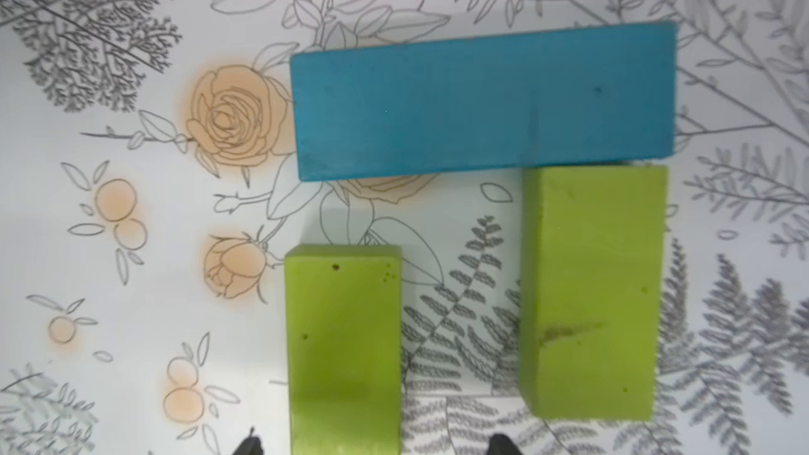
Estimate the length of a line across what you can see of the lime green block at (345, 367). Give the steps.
Physical span: about 2.9 cm
Opposite edges: (289, 367), (400, 367)
Span in the image = 400 - 289 = 111 px
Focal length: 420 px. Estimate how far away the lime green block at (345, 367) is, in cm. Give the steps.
Depth = focal length * physical span / span in the image = 420 * 2.9 / 111 = 11.0 cm
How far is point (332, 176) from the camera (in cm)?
10.2
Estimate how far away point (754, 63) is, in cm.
10.7
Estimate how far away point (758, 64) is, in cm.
10.7
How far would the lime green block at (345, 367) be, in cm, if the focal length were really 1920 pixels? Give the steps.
Depth = focal length * physical span / span in the image = 1920 * 2.9 / 111 = 50.2 cm
